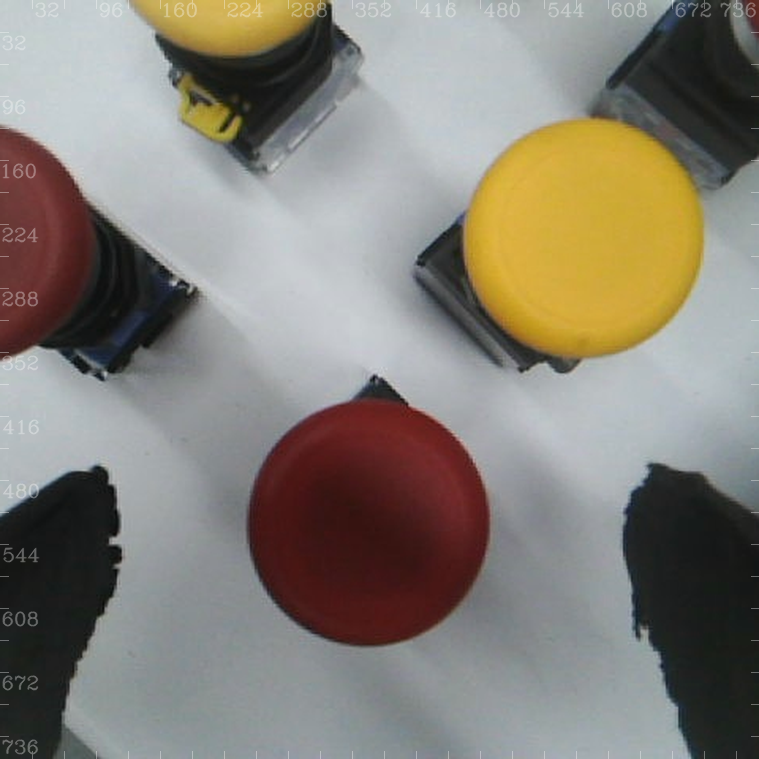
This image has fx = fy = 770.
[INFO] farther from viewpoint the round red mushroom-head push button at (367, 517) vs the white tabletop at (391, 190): The white tabletop
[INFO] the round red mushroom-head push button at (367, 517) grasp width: 4 cm
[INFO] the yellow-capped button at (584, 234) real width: 4 cm
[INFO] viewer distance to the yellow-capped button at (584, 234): 12 cm
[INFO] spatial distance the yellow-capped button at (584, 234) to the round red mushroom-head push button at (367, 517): 6 cm
